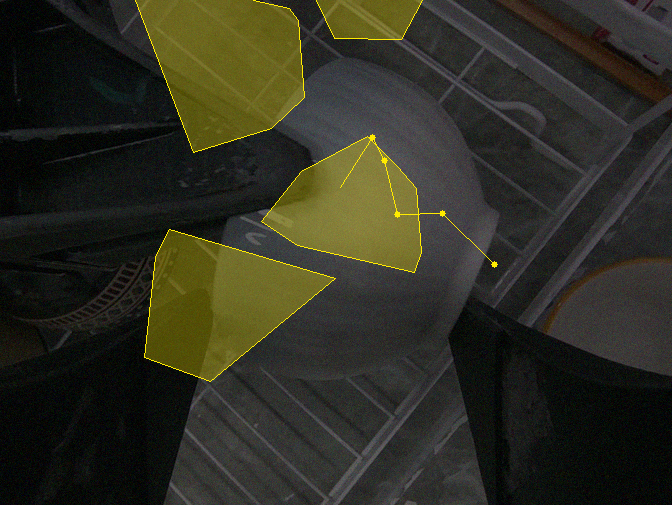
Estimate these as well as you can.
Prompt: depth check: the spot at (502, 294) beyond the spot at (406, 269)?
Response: yes

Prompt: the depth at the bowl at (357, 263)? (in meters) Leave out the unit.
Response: 0.109

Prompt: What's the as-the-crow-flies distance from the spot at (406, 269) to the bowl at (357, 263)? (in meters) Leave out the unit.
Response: 0.015

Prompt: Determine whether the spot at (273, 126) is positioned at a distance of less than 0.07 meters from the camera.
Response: no

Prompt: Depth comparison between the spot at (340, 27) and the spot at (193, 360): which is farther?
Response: spot at (340, 27)

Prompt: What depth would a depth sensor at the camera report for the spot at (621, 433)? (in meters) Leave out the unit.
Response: 0.060

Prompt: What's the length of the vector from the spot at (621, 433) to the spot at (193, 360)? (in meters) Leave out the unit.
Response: 0.111

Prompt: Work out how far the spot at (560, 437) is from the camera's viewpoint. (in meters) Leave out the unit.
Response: 0.076

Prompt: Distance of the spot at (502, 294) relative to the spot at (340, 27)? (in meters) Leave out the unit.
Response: 0.209

